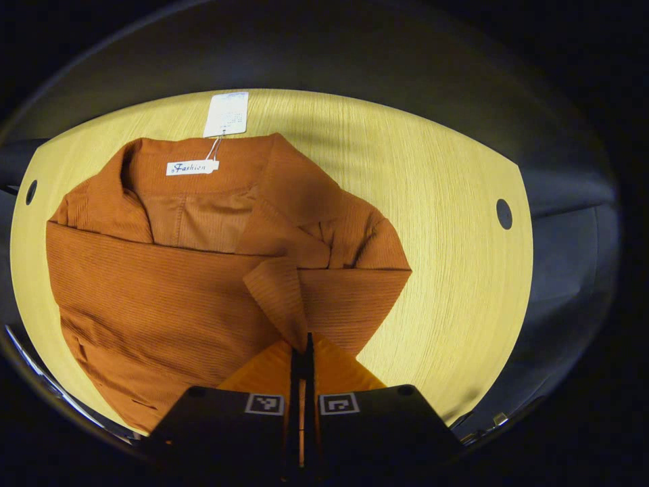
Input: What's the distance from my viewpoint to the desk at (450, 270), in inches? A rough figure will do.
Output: It's about 9 inches away.
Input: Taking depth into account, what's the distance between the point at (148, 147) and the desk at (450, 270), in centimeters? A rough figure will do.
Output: About 39 centimeters.
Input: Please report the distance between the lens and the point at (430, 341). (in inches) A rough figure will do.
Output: That's 8 inches.
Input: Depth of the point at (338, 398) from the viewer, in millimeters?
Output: It's 63 millimeters away.
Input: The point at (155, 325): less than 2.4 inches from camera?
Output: No.
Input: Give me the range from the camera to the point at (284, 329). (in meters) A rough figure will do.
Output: The depth is 0.13 meters.
